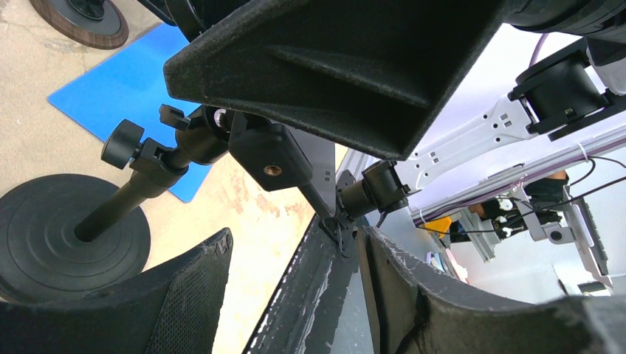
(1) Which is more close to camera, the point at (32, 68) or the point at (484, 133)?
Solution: the point at (32, 68)
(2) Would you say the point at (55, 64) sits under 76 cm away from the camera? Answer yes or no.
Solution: yes
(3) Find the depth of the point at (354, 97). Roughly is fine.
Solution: 10 cm
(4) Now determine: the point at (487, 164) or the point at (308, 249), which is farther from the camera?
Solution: the point at (487, 164)
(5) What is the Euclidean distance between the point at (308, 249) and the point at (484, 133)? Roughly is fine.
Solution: 30 cm
